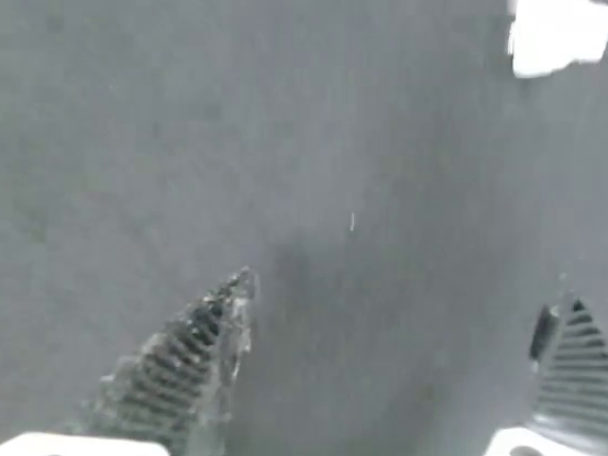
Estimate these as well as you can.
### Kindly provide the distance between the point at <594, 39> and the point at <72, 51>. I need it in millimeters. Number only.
177

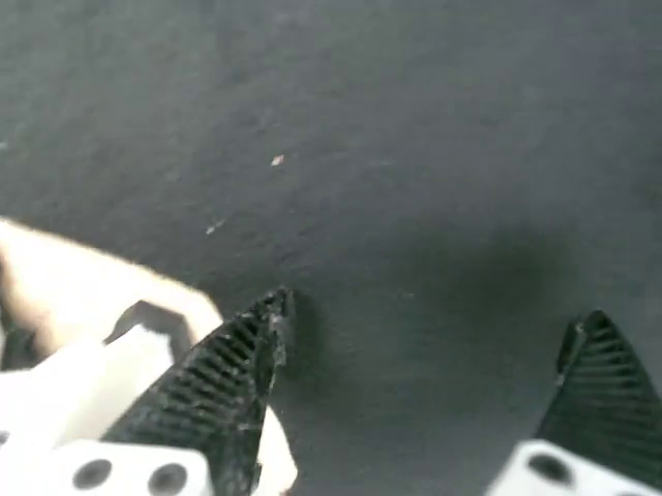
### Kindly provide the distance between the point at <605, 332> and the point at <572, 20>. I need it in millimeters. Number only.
67

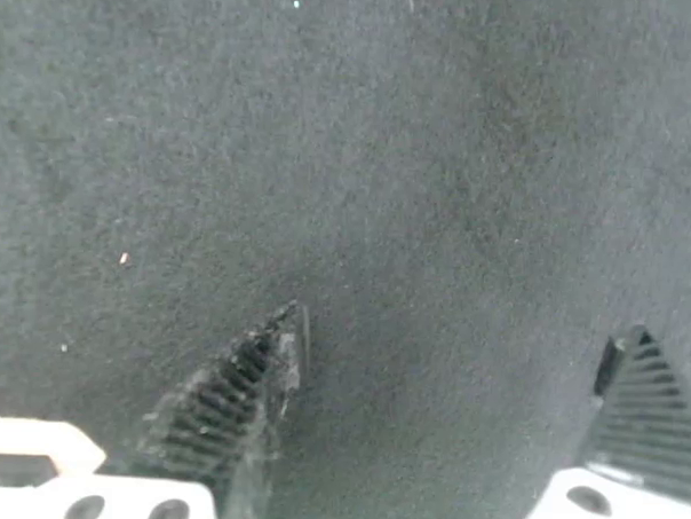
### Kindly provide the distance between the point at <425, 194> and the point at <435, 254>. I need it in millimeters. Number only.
18

